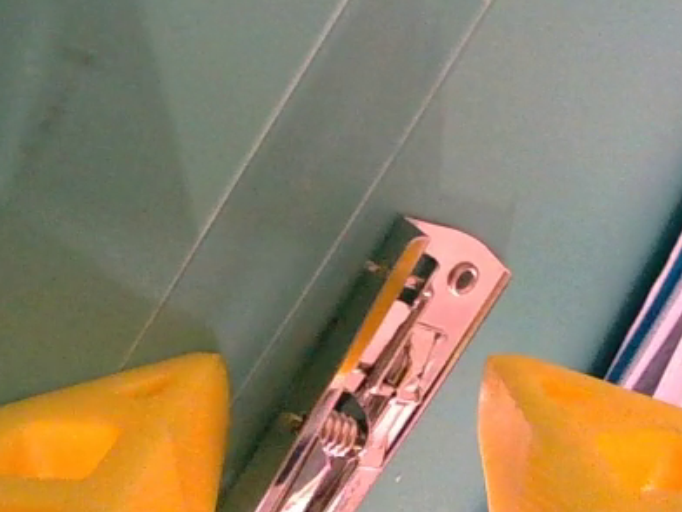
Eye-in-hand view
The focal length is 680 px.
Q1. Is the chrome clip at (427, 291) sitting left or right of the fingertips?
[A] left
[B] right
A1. B

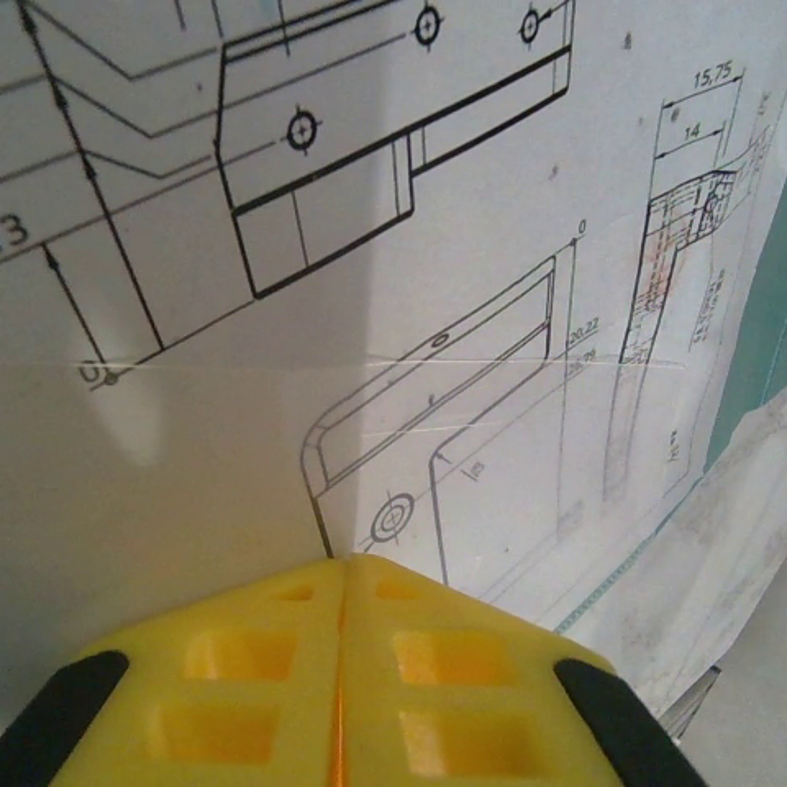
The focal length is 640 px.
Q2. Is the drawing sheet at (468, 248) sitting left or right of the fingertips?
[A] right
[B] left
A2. A

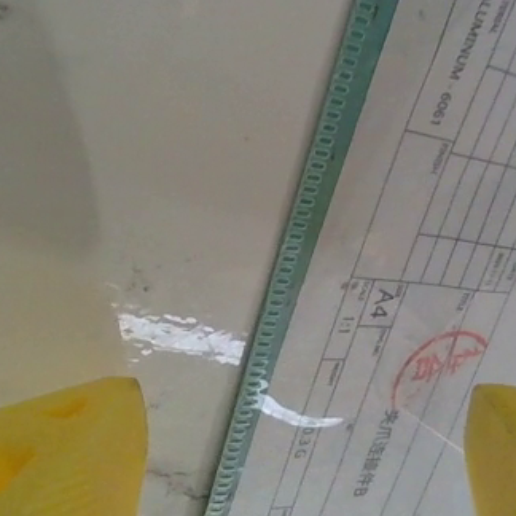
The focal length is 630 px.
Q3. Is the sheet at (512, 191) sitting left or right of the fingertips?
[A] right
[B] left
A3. A

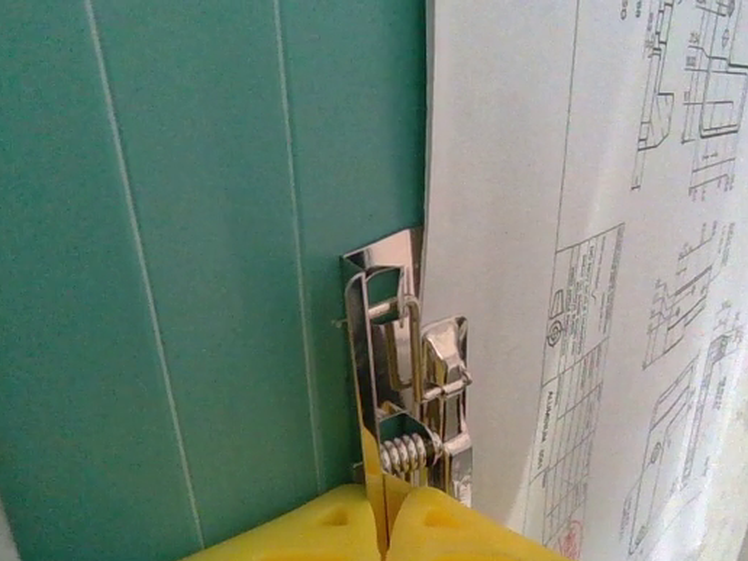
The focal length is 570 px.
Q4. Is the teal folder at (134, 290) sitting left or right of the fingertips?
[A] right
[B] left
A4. B

